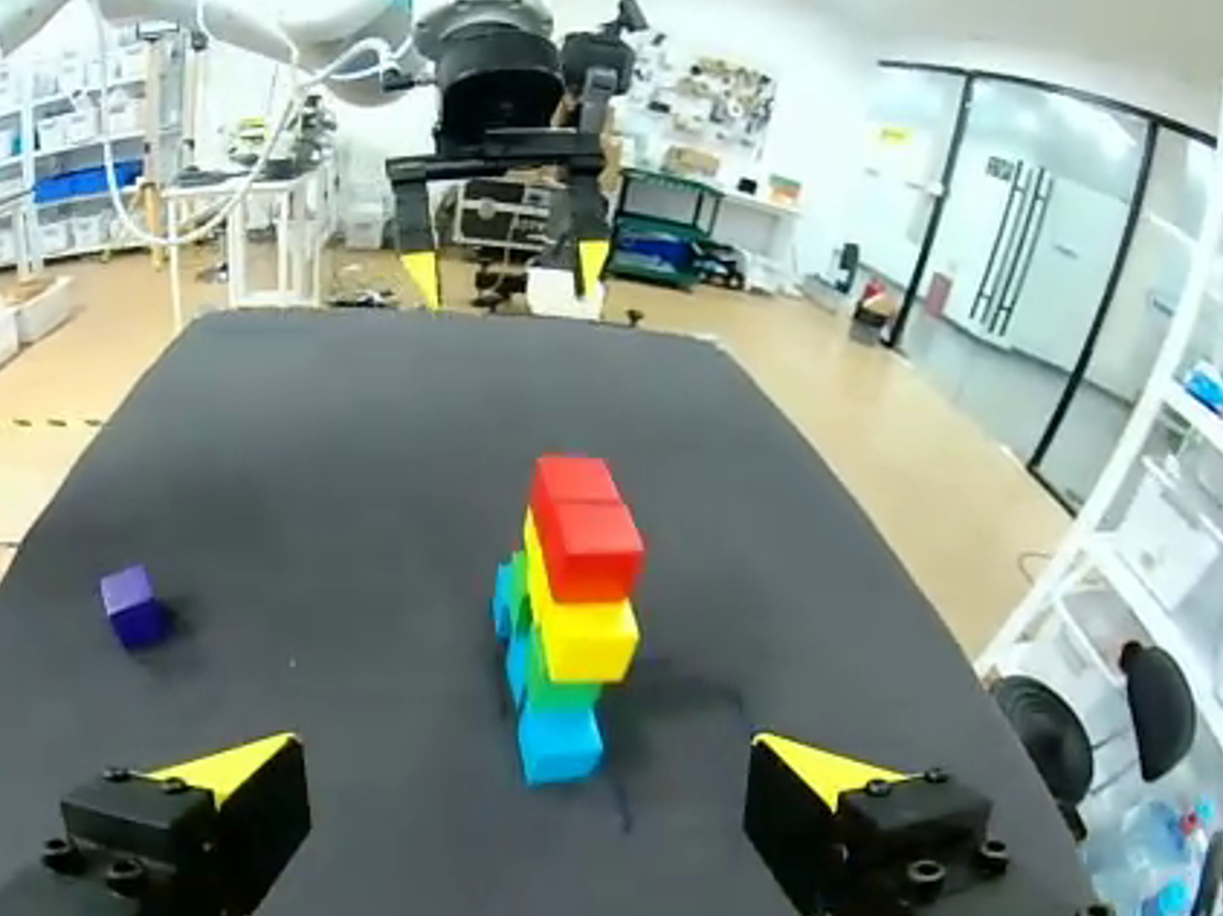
(1) In a left-right flipped copy of this picture, which side would the purple cube at x=134, y=610 be on relative to the blue cube at x=560, y=740, right or left?
Solution: right
(2) Imagine arms parked at each side of the frame. Which arm, left or right, would need to stretch less to reach the purple cube at x=134, y=610?
Solution: left
